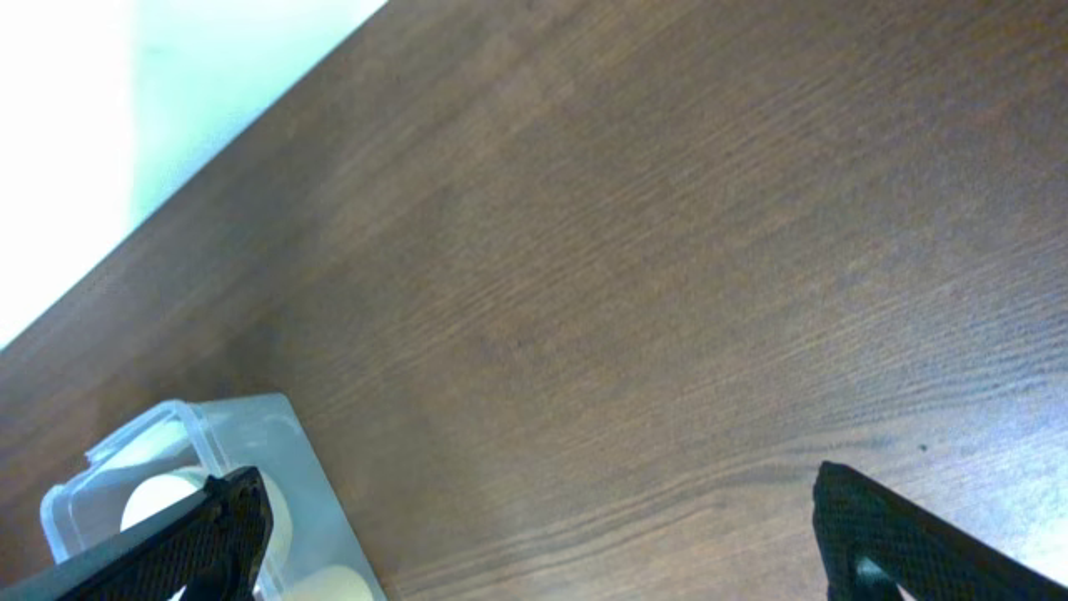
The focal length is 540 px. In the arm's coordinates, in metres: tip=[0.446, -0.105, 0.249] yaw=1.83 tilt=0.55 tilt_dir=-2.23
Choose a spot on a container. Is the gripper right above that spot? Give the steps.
Container: at (157, 448)
Going straight down, the gripper lands at: (675, 355)
Offset right in the picture ≈ -0.386 m
Offset up in the picture ≈ -0.085 m
Picture right, in the arm's axes = (cos(yaw), sin(yaw)) = (cos(1.83), sin(1.83)) = (-0.256, 0.967)
Picture up, in the arm's axes = (-sin(yaw), cos(yaw)) = (-0.967, -0.256)
Move = offset right · picture right + offset up · picture up = -0.386 · (-0.256, 0.967) + (-0.085) · (-0.967, -0.256) = (0.181, -0.352) m
Target = tip + move = (0.446, -0.105) + (0.181, -0.352) = (0.627, -0.457) m
Distance to move = √(0.181² + (-0.352)²) = 0.396 m
Lined up (within 0.02 m)? 0.396 ≥ 0.02, so no
